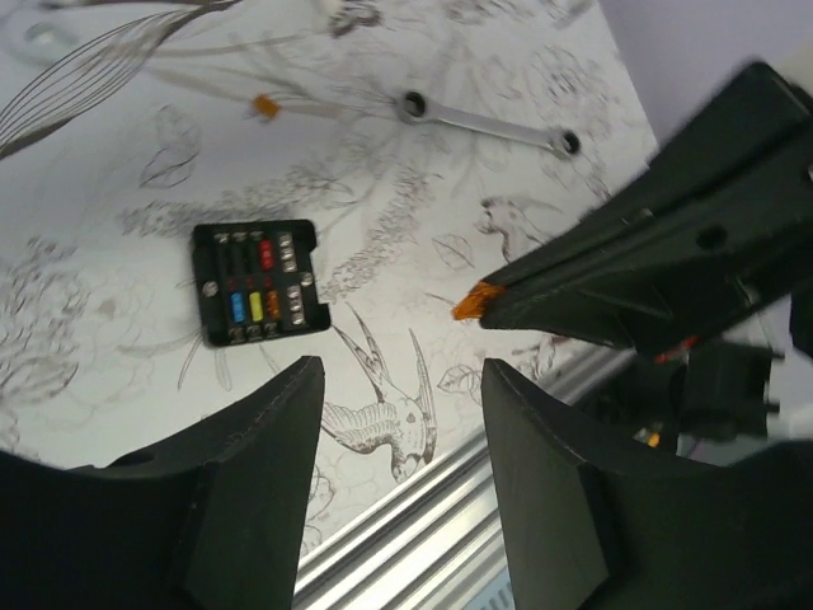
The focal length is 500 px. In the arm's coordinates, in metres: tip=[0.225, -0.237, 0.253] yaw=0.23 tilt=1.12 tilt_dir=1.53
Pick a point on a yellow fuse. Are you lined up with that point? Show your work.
Yellow fuse: pixel (255, 301)
Where the gripper would land if lowered vertically: (241, 382)
Gap right in the image ≈ 0.001 m
Gap up in the image ≈ 0.055 m
Image right, in the arm's axes = (cos(yaw), sin(yaw)) = (cos(0.23), sin(0.23)) = (0.974, 0.228)
Image up, in the arm's axes = (-sin(yaw), cos(yaw)) = (-0.228, 0.974)
Move = gap right × image right + gap up × image up = 0.001 × (0.974, 0.228) + 0.055 × (-0.228, 0.974) = (-0.012, 0.054) m
Target = tip + move = (0.225, -0.237) + (-0.012, 0.054) = (0.213, -0.183) m
Length of the move = √((-0.012)² + 0.054²) = 0.055 m
Lined up (within 0.02 m)? 0.055 ≥ 0.02, so no
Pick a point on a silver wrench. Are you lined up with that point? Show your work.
Silver wrench: pixel (416, 108)
Where the gripper would land if lowered vertically: (241, 382)
Gap right in the image ≈ 0.147 m
Gap up in the image ≈ 0.259 m
Image right, in the arm's axes = (cos(yaw), sin(yaw)) = (cos(0.23), sin(0.23)) = (0.974, 0.228)
Image up, in the arm's axes = (-sin(yaw), cos(yaw)) = (-0.228, 0.974)
Move = gap right × image right + gap up × image up = 0.147 × (0.974, 0.228) + 0.259 × (-0.228, 0.974) = (0.084, 0.286) m
Target = tip + move = (0.225, -0.237) + (0.084, 0.286) = (0.309, 0.049) m
Length of the move = √(0.084² + 0.286²) = 0.298 m
Lined up (within 0.02 m)? 0.298 ≥ 0.02, so no
